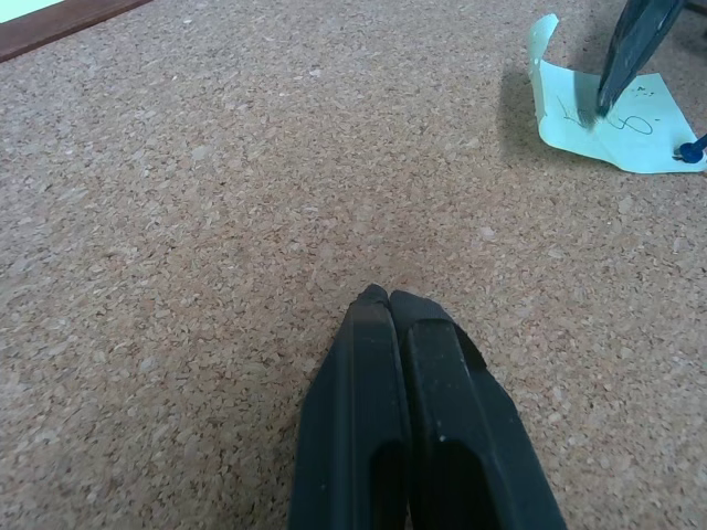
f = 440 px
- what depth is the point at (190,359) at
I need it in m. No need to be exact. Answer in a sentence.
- The point at (190,359) sits 0.10 metres from the camera.
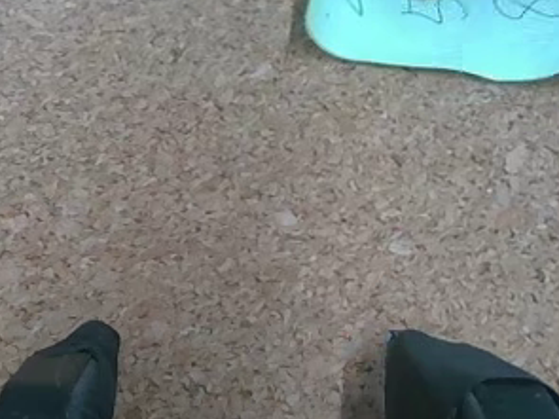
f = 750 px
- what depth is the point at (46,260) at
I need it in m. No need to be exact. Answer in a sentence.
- The point at (46,260) sits 0.11 metres from the camera.
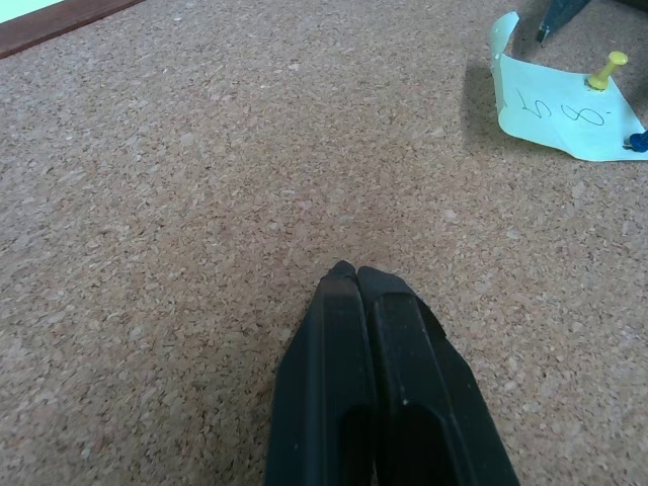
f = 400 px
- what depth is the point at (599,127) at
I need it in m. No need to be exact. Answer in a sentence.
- The point at (599,127) sits 0.15 metres from the camera.
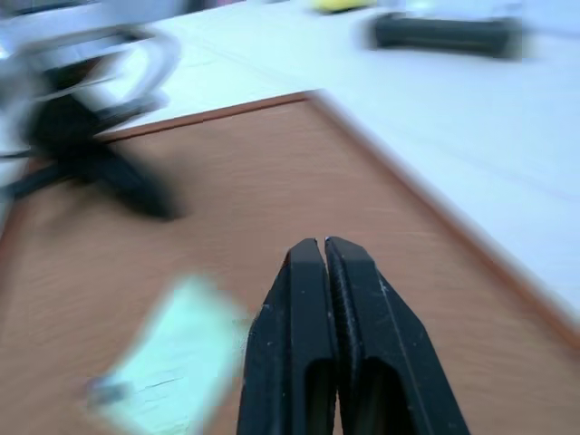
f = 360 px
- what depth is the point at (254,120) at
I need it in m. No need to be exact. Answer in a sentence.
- The point at (254,120) sits 0.35 metres from the camera.
